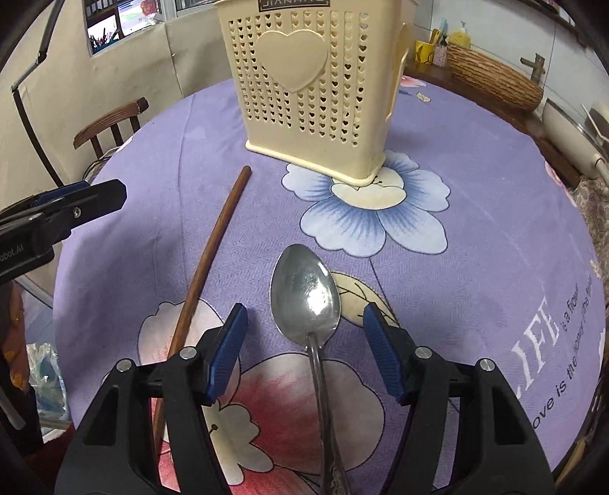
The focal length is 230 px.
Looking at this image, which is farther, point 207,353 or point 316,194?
point 316,194

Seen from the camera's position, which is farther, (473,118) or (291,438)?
(473,118)

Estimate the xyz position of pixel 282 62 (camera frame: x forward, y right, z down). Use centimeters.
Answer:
(12.4, -1.5, -12.6)

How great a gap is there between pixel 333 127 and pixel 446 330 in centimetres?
15.6

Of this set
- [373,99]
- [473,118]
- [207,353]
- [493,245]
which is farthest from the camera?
[473,118]

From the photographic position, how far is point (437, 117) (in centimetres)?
27.4

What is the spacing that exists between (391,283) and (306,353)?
6.4 cm

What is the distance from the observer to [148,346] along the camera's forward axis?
0.11 m

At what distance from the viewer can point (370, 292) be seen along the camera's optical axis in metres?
0.13

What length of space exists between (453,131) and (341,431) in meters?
0.35

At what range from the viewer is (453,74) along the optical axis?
499 mm

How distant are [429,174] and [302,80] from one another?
0.14m

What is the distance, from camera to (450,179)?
187 millimetres

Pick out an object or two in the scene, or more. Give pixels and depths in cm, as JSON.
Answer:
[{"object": "spoon", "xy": [304, 293], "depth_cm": 11.8}, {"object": "holder", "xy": [312, 88], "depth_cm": 13.6}]

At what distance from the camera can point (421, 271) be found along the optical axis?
0.14 m

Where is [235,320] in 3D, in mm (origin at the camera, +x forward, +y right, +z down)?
(101, -32, 35)

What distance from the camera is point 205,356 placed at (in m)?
0.07

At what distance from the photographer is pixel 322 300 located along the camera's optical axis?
117 mm
